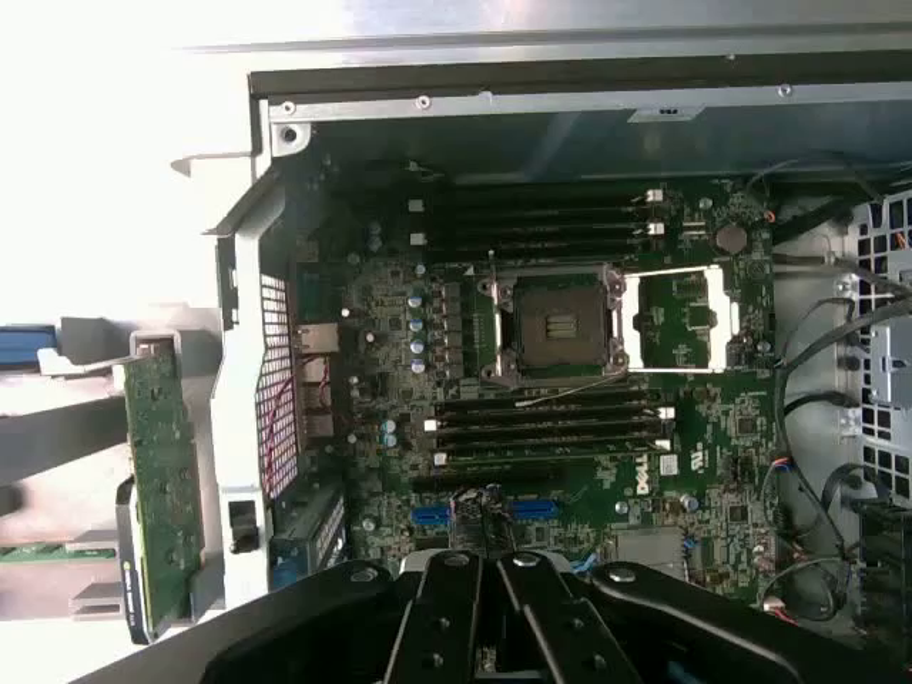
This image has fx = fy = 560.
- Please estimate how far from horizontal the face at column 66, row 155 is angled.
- 0 degrees
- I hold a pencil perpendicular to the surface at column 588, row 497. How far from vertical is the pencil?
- 2 degrees
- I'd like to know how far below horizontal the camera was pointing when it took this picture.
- 88 degrees
